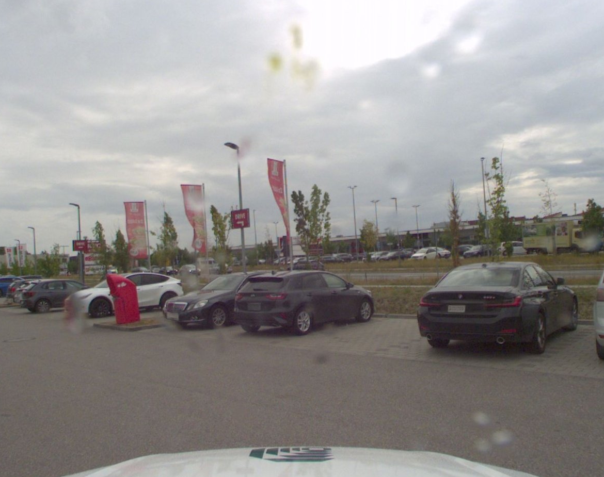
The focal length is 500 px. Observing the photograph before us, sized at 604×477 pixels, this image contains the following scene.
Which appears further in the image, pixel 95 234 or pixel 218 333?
pixel 95 234

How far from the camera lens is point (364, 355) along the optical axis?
8.51m

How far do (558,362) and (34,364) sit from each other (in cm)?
855

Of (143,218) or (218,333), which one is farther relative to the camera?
(143,218)

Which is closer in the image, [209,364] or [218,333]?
[209,364]

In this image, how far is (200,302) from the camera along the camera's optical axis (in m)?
13.0

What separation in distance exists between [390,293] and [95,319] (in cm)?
1241

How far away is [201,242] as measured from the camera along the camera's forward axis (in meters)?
28.8

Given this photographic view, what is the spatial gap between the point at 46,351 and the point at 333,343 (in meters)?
6.11

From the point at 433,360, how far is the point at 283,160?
17.6 metres

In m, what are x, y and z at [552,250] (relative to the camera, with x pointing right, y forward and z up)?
(25.01, 51.13, -1.31)

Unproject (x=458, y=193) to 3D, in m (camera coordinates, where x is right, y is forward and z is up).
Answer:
(8.14, 26.59, 2.29)

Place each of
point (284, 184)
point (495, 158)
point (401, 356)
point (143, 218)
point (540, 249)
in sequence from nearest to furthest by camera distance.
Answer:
point (401, 356), point (495, 158), point (284, 184), point (143, 218), point (540, 249)

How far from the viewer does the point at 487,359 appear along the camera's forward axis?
758 cm

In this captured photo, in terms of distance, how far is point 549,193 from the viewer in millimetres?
42644

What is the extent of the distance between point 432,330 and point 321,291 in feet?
13.5

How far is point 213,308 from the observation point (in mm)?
13102

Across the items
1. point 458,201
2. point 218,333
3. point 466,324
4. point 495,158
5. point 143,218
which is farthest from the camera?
point 143,218

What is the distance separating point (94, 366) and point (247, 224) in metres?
10.0

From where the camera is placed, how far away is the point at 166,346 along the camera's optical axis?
10.2 metres

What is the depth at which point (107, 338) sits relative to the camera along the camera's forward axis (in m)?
12.1

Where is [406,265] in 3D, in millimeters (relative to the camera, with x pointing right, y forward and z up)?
(10525, 51283, -2785)

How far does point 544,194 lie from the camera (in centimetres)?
4267
